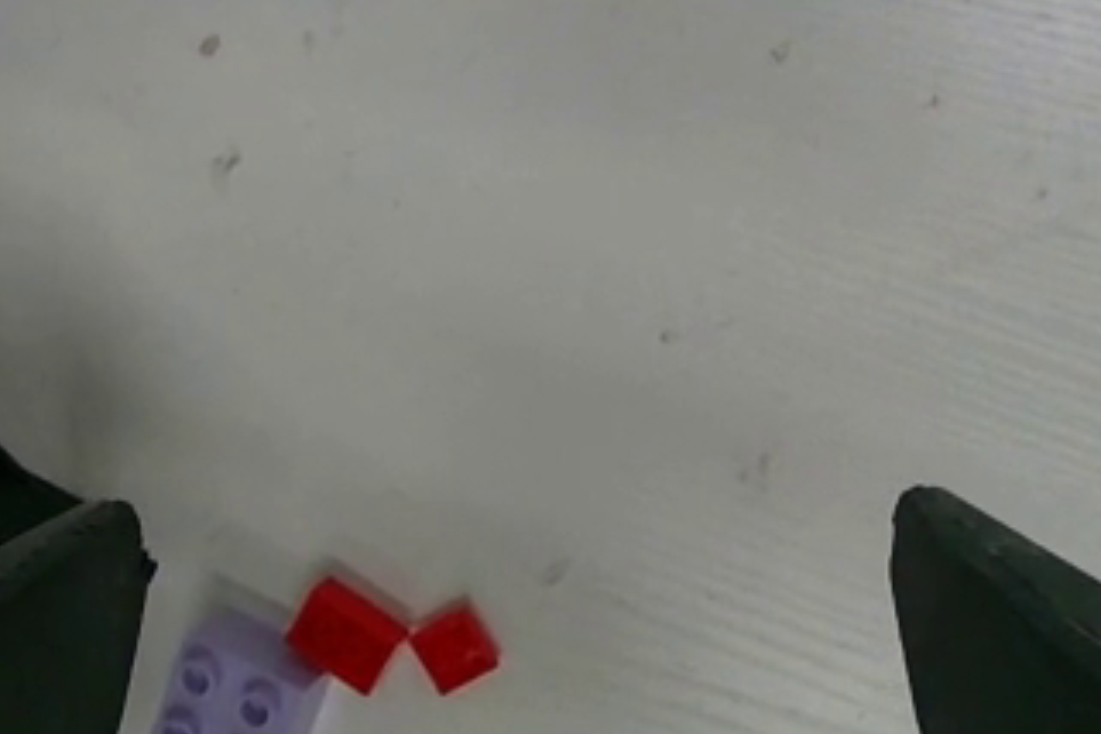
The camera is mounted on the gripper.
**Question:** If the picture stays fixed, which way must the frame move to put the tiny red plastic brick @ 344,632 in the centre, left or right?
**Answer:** left

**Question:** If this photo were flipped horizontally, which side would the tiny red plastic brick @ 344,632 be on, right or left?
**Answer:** right

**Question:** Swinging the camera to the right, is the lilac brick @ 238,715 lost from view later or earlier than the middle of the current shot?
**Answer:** earlier

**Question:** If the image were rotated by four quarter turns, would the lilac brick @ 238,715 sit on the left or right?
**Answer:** left

